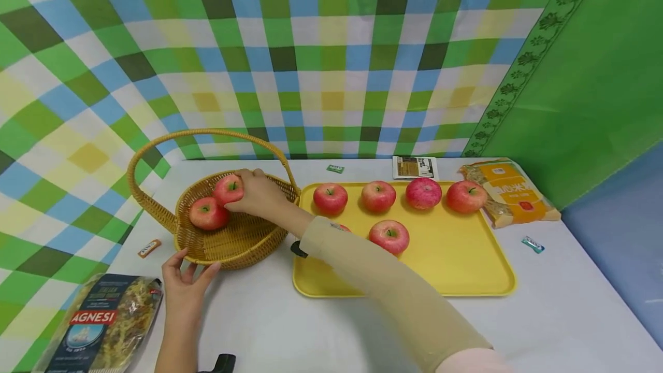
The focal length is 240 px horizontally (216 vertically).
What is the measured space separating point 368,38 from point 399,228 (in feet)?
1.363

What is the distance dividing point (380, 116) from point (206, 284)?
21.61 inches

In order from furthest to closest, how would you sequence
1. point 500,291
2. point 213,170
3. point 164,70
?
point 213,170
point 164,70
point 500,291

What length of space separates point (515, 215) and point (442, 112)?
12.56 inches

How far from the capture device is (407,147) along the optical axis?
2.298ft

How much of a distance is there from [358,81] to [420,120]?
0.658 ft

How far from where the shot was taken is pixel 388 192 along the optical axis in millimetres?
544

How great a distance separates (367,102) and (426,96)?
137mm

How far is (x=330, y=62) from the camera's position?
51.1cm

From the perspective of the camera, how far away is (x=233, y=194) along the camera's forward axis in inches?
18.58

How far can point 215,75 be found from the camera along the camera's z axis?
1.808 ft

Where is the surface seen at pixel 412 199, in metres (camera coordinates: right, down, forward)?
(0.195, 0.030, 0.553)

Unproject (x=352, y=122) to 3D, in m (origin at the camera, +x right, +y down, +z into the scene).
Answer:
(0.065, -0.187, 0.629)

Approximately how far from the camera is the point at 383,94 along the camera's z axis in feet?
1.882

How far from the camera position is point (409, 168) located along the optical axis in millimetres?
672

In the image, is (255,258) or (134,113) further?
(134,113)

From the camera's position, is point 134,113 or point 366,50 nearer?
point 366,50

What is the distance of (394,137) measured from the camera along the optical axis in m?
0.664

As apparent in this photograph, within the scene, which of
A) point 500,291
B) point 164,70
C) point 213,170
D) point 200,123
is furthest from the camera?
point 213,170

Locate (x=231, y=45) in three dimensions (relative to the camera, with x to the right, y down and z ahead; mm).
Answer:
(-196, -323, 497)

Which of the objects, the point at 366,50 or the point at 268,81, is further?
the point at 268,81

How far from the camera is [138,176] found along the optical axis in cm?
59.4

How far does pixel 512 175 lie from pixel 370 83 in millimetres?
438
